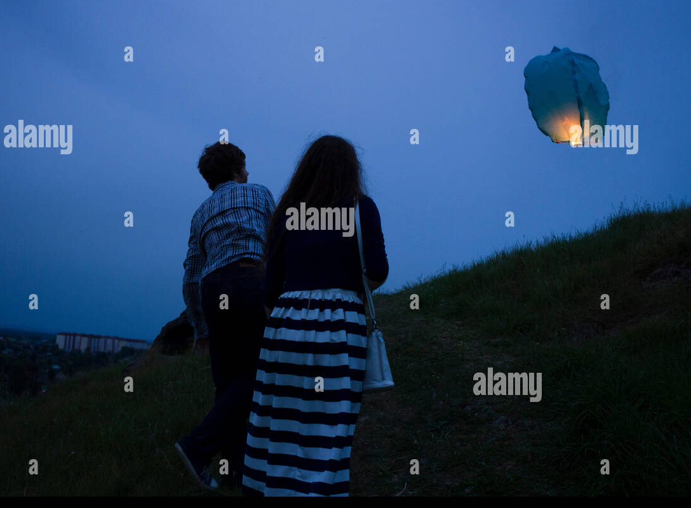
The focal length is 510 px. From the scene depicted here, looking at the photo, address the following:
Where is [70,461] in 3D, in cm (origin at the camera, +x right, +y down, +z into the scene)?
(-246, 186, 445)

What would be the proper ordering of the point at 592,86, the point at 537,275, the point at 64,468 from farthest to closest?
the point at 537,275, the point at 592,86, the point at 64,468

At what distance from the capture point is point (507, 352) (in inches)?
234

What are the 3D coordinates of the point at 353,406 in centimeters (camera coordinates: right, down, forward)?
(4, 74, 245)

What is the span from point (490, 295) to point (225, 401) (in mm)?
5511

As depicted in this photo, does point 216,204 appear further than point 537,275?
No

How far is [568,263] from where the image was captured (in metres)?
7.67

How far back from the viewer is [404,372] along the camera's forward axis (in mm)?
6308

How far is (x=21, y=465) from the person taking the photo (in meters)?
4.57

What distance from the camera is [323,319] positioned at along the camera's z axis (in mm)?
2473

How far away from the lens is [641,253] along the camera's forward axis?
6.65 m

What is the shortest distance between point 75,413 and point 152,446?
1.96 meters

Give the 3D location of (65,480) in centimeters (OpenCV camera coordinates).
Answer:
(-229, 186, 407)

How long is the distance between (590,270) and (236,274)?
5.42 m

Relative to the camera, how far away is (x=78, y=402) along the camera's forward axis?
6.52 meters

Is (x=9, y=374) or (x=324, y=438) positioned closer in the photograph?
(x=324, y=438)

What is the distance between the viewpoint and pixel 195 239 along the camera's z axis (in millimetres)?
3572

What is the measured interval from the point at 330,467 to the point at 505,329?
4727 millimetres

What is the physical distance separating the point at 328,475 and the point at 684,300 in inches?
170

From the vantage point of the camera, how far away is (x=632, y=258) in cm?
671

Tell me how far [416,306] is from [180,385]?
4.23m

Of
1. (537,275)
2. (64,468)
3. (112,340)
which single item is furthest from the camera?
(112,340)

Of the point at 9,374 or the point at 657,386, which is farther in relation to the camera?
the point at 9,374
